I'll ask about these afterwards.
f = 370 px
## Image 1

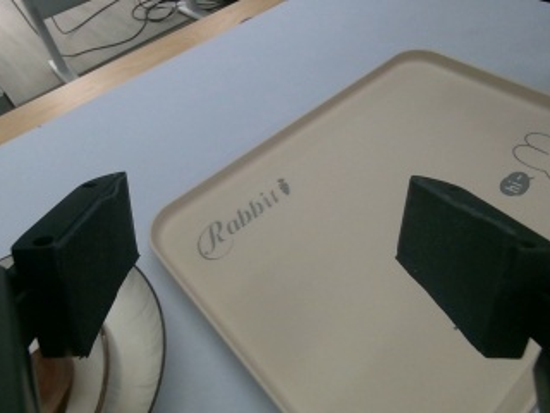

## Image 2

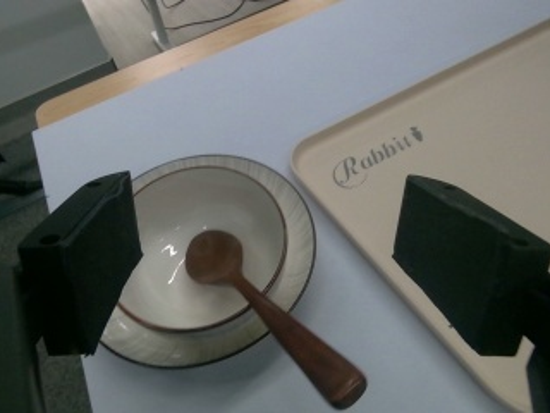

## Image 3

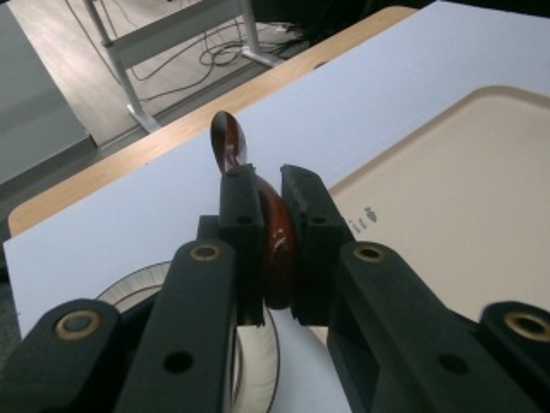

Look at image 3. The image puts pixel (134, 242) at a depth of 400 millimeters.
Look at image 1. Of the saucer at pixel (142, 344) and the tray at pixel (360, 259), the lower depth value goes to the saucer.
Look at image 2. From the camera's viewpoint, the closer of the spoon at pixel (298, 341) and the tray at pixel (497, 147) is the spoon.
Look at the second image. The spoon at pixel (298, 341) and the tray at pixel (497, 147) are 285 millimeters apart.
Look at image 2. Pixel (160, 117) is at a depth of 420 millimeters.
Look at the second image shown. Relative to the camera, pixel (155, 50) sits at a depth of 1857 millimeters.
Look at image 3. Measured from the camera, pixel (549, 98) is 436 millimeters away.
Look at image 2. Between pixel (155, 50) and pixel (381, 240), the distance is 1896 millimeters.
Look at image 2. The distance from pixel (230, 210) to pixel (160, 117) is 213 millimeters.
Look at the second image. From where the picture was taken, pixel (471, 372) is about 232 millimeters away.
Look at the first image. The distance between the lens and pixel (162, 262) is 283 millimeters.
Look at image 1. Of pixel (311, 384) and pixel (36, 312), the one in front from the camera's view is pixel (36, 312).
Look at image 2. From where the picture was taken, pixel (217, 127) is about 399 millimeters away.
